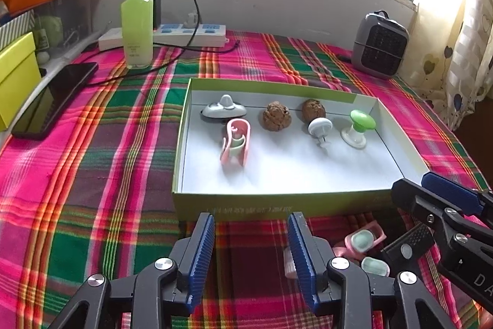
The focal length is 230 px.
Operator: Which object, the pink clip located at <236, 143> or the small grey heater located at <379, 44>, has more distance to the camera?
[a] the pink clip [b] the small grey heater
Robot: b
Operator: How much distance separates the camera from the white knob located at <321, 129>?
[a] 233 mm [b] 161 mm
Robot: a
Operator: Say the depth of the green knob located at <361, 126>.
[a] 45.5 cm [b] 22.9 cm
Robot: b
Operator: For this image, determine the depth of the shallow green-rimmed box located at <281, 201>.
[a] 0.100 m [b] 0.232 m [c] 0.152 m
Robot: c
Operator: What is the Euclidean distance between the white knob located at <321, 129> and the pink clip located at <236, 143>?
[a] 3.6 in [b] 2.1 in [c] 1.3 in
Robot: a
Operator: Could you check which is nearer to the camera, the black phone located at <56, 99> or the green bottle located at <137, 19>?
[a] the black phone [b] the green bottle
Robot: a
